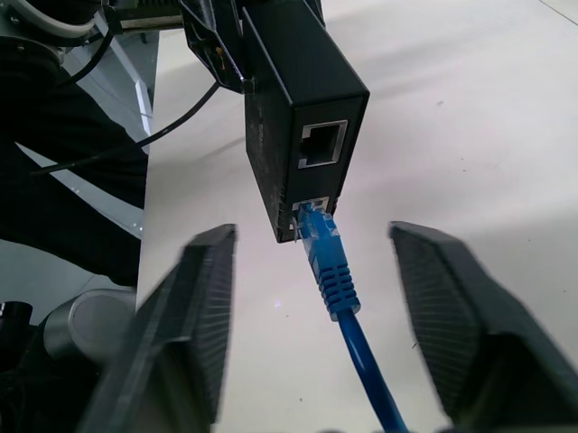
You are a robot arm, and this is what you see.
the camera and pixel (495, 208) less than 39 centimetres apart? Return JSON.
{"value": true}
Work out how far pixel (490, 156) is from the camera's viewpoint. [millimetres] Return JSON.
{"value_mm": 232}
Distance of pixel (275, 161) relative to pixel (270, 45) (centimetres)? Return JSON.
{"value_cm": 3.1}
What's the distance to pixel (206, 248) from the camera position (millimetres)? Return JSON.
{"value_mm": 89}
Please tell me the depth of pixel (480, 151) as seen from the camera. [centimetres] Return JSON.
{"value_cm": 23.7}
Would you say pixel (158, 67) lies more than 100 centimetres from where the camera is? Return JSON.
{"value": false}
